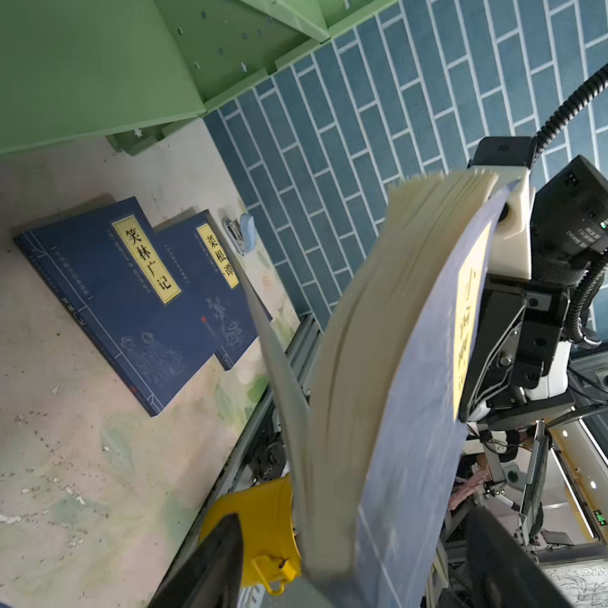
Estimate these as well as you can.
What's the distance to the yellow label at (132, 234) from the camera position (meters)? 0.388
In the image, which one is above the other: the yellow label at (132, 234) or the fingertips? the yellow label at (132, 234)
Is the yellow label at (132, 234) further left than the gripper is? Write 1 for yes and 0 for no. 1
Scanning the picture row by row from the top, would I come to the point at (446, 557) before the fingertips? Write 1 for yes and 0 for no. 0
